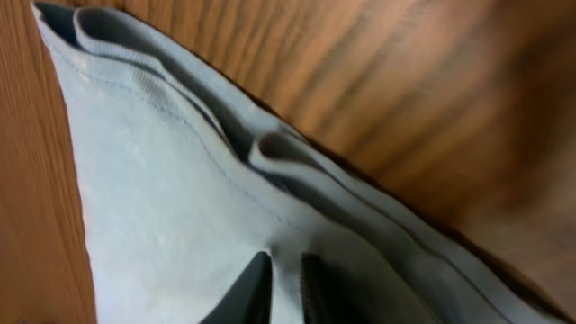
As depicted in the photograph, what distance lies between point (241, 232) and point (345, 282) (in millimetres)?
38

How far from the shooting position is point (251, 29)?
7.8 cm

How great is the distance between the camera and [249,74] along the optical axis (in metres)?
0.09

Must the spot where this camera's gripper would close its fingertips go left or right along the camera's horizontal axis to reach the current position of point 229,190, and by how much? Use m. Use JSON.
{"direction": "left", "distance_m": 0.019}

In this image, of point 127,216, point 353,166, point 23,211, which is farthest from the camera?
point 23,211

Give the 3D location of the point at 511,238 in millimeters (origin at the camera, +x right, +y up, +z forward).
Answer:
(54, -19, 69)

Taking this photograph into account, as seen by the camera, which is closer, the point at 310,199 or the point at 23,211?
the point at 310,199

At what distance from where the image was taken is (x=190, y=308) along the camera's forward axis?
0.15m

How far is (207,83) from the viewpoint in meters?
0.09

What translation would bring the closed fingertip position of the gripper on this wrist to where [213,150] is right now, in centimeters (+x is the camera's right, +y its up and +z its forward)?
(-2.3, 3.8, 0.1)

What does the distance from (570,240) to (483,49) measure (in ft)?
0.15

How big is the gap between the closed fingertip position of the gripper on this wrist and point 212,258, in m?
0.04

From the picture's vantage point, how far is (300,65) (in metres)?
0.08

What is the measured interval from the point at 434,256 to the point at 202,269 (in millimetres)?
95

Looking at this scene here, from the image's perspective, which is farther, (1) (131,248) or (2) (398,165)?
(1) (131,248)

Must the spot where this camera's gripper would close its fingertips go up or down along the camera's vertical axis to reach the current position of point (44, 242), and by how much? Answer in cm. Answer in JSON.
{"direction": "down", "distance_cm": 4.9}

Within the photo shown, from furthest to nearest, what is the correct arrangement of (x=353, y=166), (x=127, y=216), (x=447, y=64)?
(x=127, y=216)
(x=353, y=166)
(x=447, y=64)

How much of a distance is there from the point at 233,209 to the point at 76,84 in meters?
0.08

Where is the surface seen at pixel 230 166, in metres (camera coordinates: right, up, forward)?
(-0.018, -0.002, 0.094)

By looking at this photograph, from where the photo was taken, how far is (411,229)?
0.251 ft

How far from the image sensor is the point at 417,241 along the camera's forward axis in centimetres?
7.7

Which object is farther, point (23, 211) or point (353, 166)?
point (23, 211)

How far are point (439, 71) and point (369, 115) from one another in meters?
0.02

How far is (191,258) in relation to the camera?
5.10 inches

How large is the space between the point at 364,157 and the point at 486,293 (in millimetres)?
45

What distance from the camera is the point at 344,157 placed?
0.268ft

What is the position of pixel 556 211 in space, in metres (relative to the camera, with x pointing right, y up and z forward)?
(0.058, -0.011, 0.062)
